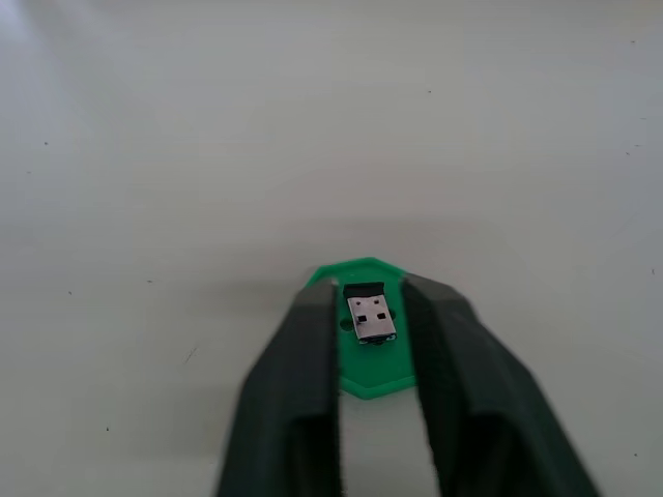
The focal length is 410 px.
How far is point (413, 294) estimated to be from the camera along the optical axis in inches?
3.47

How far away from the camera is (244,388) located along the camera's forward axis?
0.218 feet

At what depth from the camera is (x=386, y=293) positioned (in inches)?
5.55

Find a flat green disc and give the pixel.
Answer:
(365, 374)

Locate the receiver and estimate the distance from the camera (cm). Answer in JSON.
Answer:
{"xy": [370, 314], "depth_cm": 13.0}
